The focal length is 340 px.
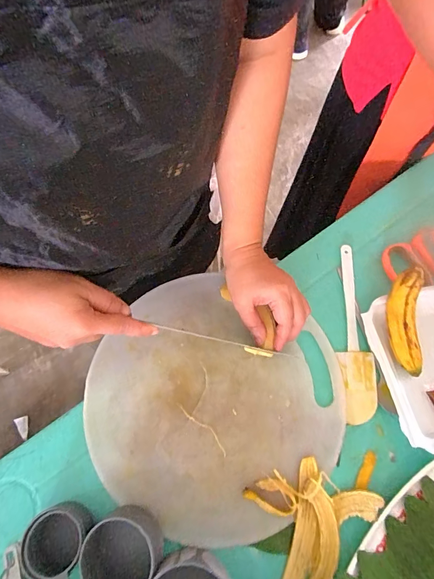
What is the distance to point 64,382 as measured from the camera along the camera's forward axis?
113.2 centimetres

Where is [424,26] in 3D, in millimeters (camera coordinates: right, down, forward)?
(210, -266, 340)

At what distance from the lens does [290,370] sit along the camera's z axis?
40.7cm

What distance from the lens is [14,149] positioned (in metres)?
0.163

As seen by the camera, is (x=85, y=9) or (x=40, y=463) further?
(x=40, y=463)

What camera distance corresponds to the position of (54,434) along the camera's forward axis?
396mm

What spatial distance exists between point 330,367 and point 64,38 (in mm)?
397

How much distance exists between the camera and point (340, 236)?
0.486m

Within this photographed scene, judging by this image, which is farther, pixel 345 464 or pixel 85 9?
pixel 345 464

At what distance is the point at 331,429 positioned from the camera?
1.273 feet

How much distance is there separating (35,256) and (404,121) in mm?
517

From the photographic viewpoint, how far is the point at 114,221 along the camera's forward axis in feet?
0.818

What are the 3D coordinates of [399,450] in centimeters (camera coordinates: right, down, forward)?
(20.5, 18.1, 37.8)

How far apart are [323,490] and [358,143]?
52.1cm

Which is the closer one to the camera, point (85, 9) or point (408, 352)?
point (85, 9)

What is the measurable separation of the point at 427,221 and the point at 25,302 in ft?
1.647

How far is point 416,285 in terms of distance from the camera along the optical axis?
38.9 cm

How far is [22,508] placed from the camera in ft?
1.208

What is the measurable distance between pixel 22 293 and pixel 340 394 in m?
0.356

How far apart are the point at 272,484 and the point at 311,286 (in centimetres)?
25.0

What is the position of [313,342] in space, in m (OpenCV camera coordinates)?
(0.123, 0.067, 0.425)
